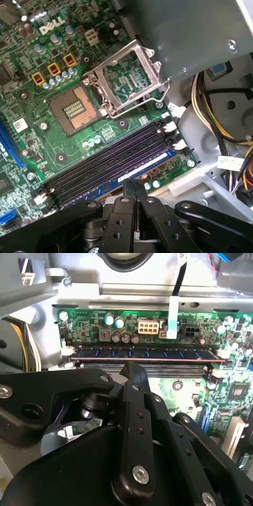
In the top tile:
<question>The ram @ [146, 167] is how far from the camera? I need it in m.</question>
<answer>0.195</answer>
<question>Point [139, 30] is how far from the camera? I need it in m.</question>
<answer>0.204</answer>
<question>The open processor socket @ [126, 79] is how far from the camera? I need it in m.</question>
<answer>0.214</answer>
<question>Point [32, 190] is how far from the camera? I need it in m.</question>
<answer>0.221</answer>
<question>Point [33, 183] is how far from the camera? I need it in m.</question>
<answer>0.220</answer>
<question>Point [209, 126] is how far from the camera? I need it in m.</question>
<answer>0.229</answer>
